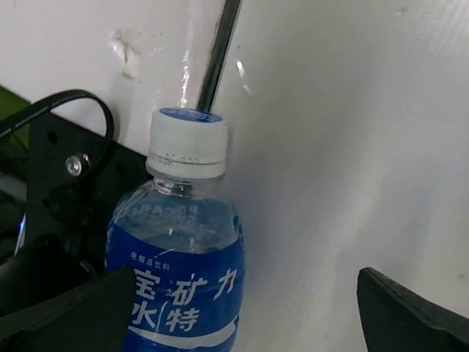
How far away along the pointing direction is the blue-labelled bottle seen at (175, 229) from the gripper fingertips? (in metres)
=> about 0.009 m
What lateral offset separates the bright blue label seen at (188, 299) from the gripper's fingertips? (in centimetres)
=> left 2.1 cm
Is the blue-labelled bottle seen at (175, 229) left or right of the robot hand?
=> left
